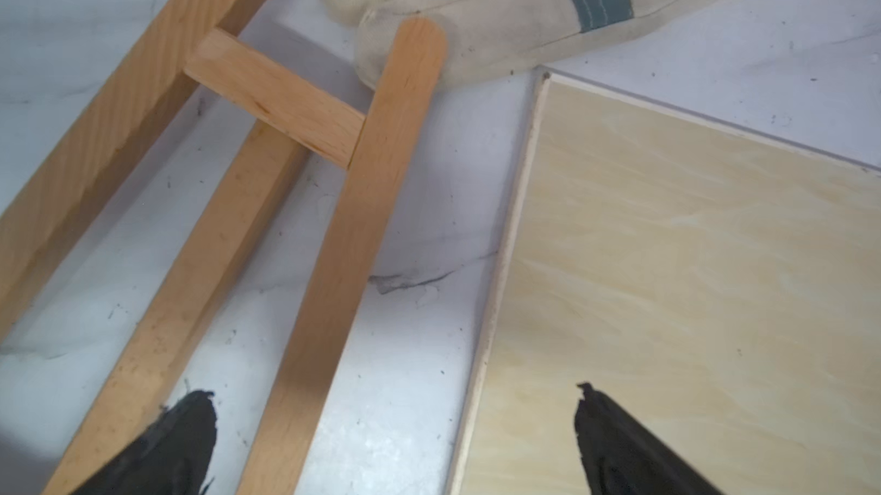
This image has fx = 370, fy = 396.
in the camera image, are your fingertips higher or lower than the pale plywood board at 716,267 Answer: Lower.
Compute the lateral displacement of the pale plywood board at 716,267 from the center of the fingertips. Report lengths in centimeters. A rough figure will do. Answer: 14 centimetres to the right.
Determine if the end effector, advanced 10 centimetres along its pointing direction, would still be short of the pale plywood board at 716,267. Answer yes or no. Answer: No.
